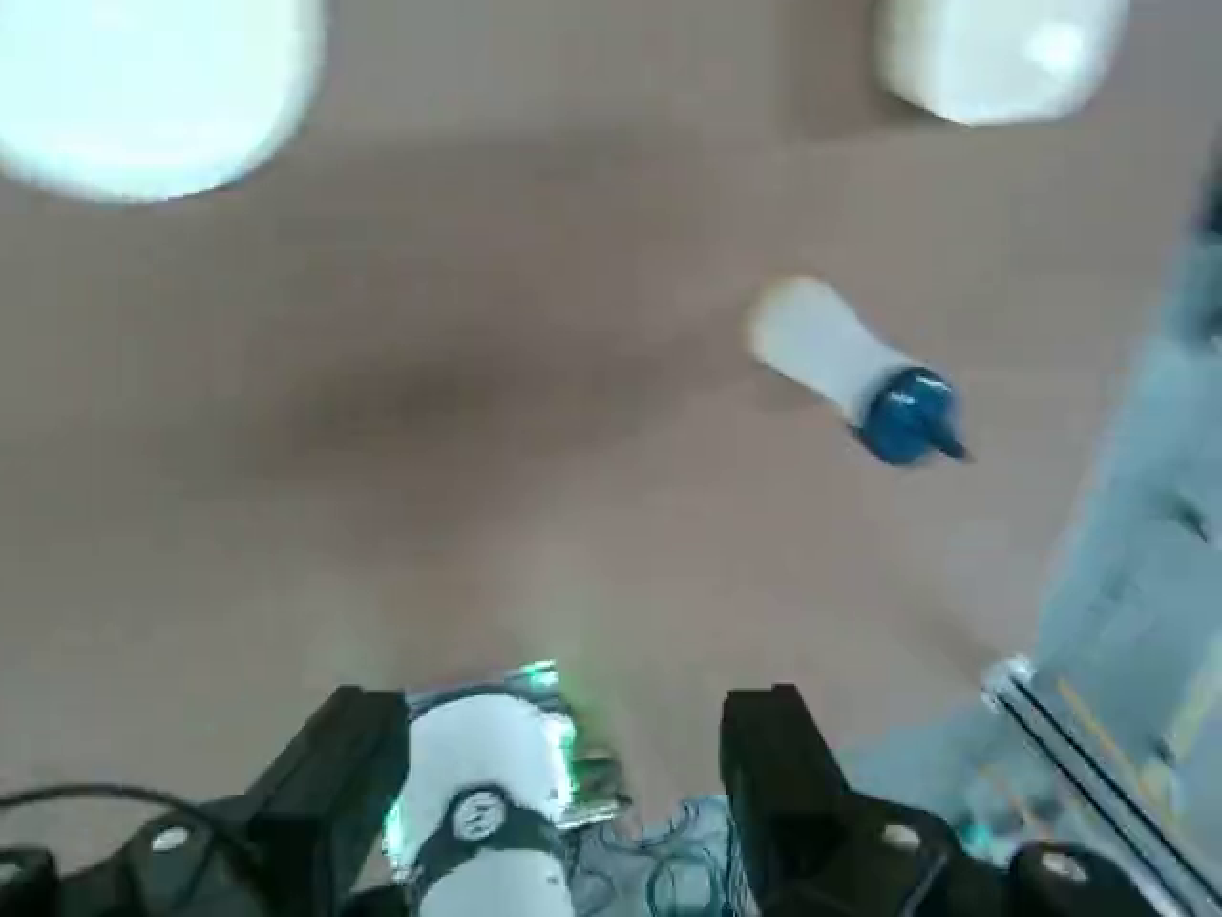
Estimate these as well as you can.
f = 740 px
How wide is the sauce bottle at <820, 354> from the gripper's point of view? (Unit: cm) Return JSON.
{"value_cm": 4.9}
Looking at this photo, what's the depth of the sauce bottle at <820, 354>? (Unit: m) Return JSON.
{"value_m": 0.479}
